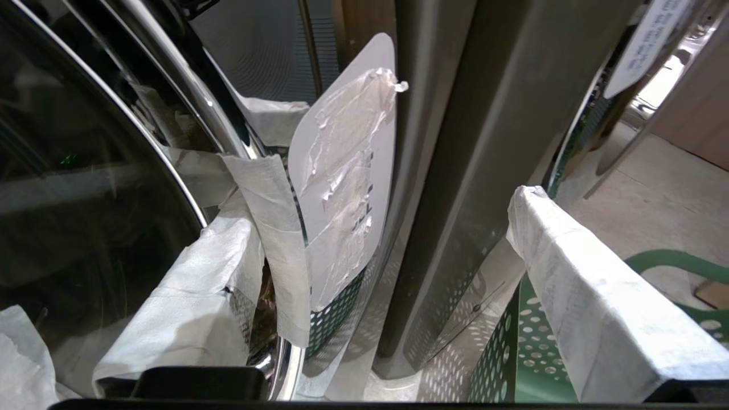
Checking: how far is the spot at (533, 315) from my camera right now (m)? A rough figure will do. It's 0.50 m away.
